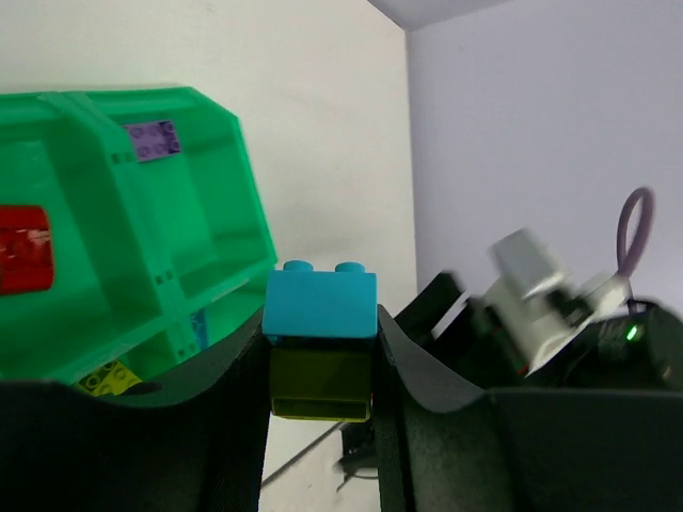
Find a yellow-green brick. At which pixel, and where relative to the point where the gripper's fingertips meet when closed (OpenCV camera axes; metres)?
(318, 389), offset (0.000, 0.019, -0.033)

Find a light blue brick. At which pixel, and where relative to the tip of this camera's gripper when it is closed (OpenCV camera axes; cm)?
[321,304], offset (0.1, -0.5, -3.3)

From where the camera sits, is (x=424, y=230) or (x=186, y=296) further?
(x=424, y=230)

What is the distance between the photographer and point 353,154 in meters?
0.691

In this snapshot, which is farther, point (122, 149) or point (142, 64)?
point (142, 64)

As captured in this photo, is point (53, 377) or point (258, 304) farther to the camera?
point (258, 304)

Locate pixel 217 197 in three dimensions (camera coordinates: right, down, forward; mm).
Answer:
(-121, -60, 411)

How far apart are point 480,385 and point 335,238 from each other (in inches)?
15.96

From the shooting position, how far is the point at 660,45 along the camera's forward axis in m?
0.672

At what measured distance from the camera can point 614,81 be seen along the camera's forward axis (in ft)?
2.329

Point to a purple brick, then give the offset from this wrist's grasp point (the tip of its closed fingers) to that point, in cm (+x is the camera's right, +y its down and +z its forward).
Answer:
[151,140], offset (-16.0, -12.2, 21.5)

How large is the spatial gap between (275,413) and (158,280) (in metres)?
0.216

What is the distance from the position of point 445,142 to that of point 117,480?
90.5 centimetres

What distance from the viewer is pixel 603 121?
0.726 m

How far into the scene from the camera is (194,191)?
421mm

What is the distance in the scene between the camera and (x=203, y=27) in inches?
17.10

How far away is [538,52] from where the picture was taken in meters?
0.763

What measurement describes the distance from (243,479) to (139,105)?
331 mm

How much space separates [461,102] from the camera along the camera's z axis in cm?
84.7

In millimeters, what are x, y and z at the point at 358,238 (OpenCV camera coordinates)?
(30, -34, 705)
